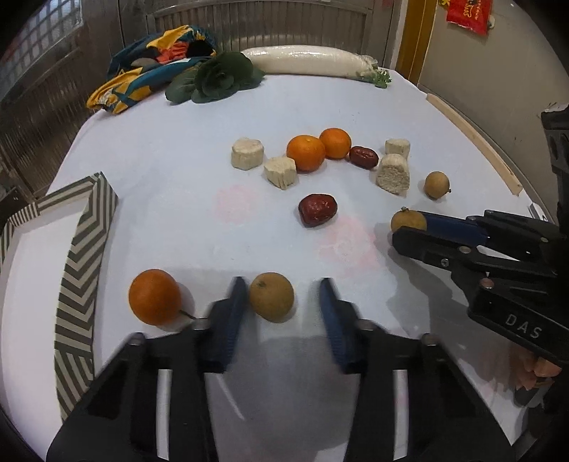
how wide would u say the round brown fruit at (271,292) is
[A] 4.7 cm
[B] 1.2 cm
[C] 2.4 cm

[C]

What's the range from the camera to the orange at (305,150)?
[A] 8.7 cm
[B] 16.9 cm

[B]

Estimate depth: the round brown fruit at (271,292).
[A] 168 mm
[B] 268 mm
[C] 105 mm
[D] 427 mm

[C]

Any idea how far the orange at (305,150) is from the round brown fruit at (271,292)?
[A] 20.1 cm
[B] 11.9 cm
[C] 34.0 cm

[B]

